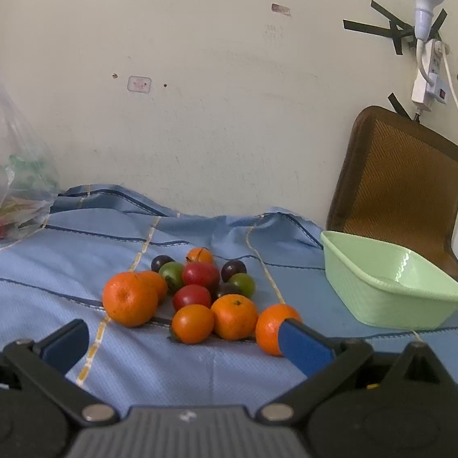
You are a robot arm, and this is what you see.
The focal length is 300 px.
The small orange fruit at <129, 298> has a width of 41 millimeters.
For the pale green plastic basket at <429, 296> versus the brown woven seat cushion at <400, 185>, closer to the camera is the pale green plastic basket.
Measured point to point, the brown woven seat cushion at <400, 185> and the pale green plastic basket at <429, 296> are 312 millimeters apart.
